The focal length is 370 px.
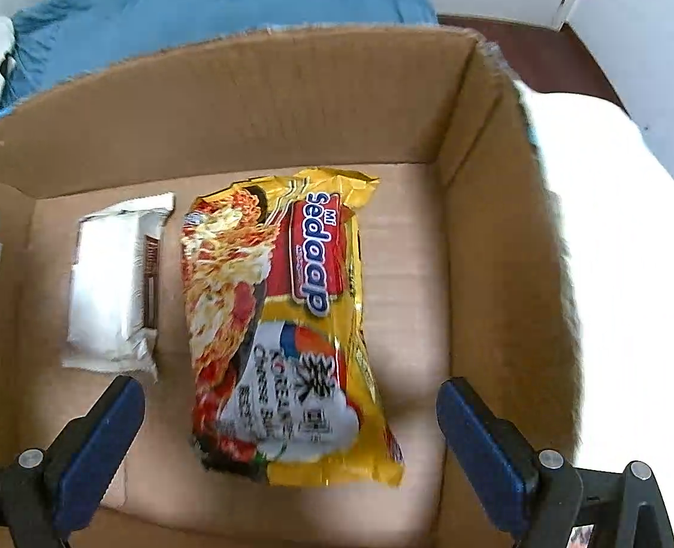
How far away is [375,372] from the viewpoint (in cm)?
18.4

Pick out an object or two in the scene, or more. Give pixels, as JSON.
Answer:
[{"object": "white bedding", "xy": [639, 258]}]

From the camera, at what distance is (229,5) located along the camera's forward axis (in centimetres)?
74.6

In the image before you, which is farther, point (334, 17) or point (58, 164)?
point (334, 17)

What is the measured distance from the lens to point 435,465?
0.170m

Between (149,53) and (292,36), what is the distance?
0.210 ft

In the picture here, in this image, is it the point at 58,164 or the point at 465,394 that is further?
the point at 58,164

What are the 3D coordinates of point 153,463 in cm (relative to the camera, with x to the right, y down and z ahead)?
(-10.4, 11.2, 17.6)

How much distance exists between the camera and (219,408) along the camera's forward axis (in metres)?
0.151

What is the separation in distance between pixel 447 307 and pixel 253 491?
0.471 ft

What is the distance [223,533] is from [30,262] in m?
0.236

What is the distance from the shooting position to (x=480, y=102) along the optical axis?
14.1 cm

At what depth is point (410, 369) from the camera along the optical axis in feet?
0.606

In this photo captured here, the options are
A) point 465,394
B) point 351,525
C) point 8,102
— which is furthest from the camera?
point 8,102

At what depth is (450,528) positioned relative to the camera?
0.150 m

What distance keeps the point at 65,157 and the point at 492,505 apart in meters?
0.272

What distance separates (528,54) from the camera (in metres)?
1.322

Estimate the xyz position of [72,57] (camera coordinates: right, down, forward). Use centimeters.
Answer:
(-73.0, -63.3, 71.4)
